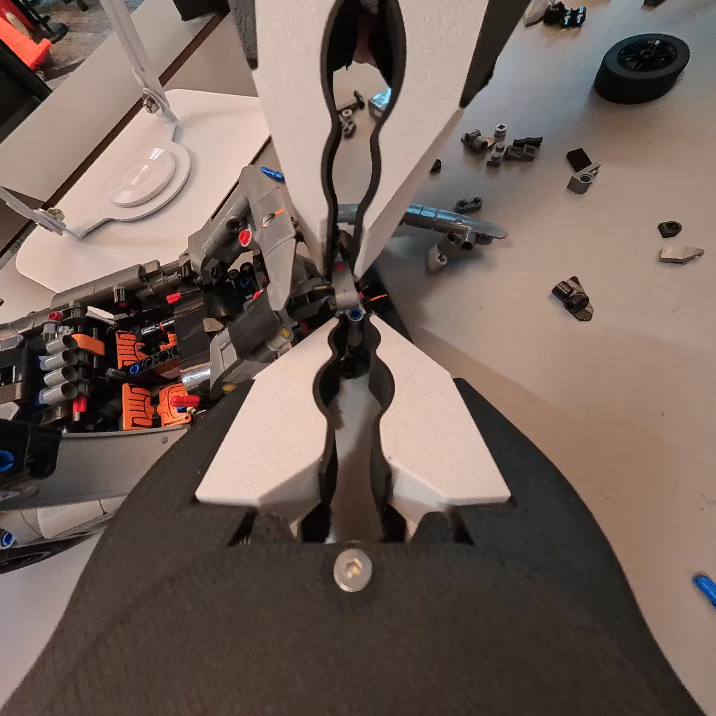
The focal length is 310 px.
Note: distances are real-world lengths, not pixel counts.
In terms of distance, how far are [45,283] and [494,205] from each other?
336mm

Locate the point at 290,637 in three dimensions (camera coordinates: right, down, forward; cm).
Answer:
(-0.9, 3.8, 4.3)

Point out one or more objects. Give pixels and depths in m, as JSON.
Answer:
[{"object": "desk", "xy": [549, 382], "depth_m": 0.150}, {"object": "wheel", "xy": [642, 67], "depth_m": 0.187}, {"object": "partly built lego car", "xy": [151, 341], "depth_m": 0.164}]

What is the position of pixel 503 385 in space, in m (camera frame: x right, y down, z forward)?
(0.070, 0.013, 0.154)

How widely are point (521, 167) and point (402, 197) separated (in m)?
0.139

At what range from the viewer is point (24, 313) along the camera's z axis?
0.795 feet

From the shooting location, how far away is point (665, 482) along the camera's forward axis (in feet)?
0.422

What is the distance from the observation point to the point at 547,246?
17.3 cm

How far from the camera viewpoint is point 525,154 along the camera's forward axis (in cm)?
19.1

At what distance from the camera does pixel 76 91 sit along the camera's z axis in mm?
361

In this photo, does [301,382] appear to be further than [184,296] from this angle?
No

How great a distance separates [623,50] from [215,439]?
1.018 feet

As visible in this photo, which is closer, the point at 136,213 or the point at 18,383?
the point at 18,383

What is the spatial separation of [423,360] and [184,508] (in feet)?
0.243

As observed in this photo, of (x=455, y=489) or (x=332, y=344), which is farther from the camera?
(x=332, y=344)

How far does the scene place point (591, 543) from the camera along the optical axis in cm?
5.7

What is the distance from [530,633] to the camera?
0.144 ft

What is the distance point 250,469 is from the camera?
0.069m
